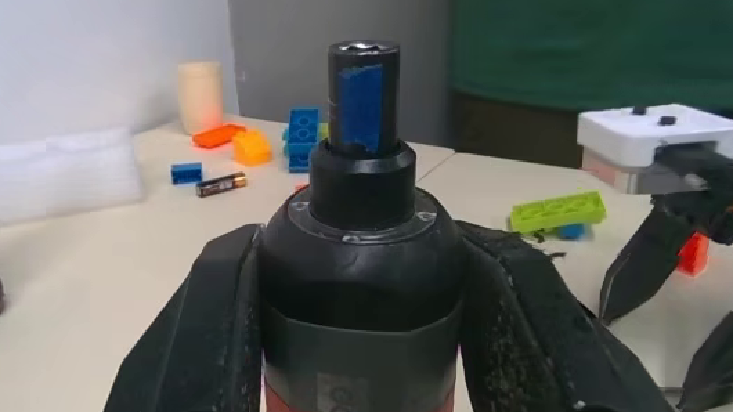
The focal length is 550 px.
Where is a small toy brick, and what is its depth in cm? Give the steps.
Position in the image: (577, 209)
Edges: (511, 219), (604, 206)
Apparent size = √((604 − 511)² + (219 − 206)²) = 94 px
Actual size ≈ 6.5 cm
Distance = focal length × actual size ÷ apparent size = 550 × 6.5 ÷ 94 = 38.0 cm
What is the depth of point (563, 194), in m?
0.487
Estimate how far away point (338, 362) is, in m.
0.079
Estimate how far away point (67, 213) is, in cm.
50.5
